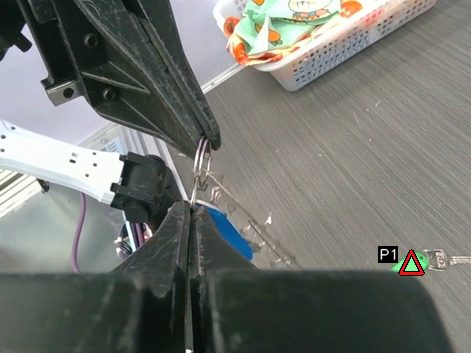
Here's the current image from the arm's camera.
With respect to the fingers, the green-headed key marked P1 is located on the right.
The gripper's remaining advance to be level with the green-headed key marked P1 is 10.5 centimetres.
